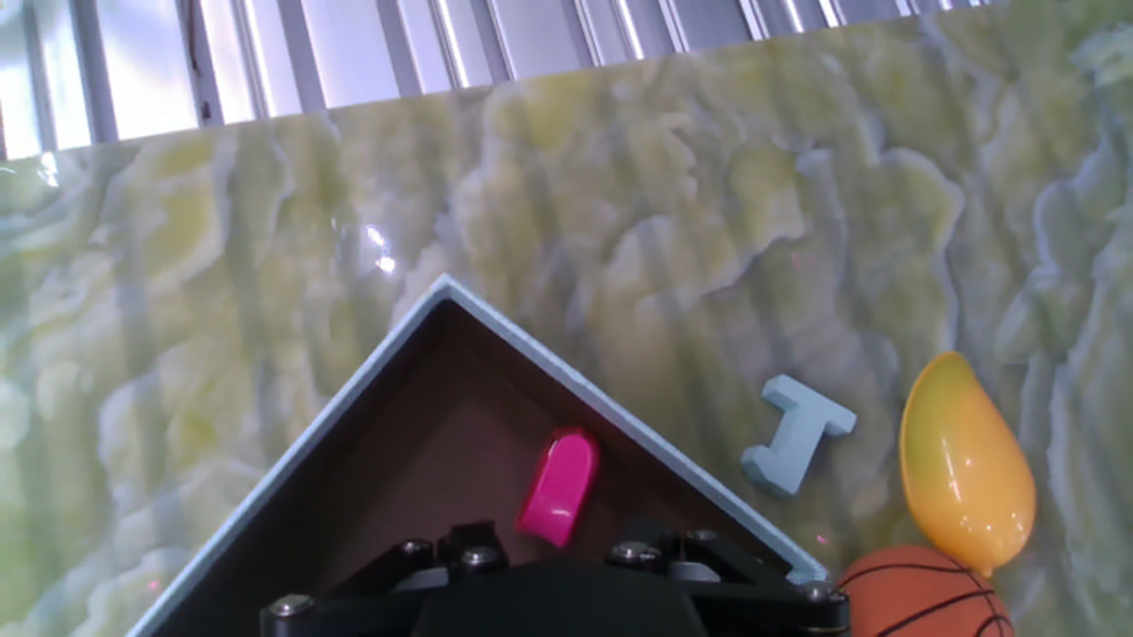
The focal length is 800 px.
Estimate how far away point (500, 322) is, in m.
0.24
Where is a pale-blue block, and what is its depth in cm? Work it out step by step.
Pixel: (799, 434)
Endpoints: (765, 484), (817, 392)
Span in pixels = sqrt((817 - 765)**2 + (484 - 392)**2) = 106 px
Actual span ~ 4.2 cm
Distance = focal length * actual span / span in pixels = 800 * 4.2 / 106 = 31.7 cm
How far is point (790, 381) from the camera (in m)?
0.31
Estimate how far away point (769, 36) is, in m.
0.37
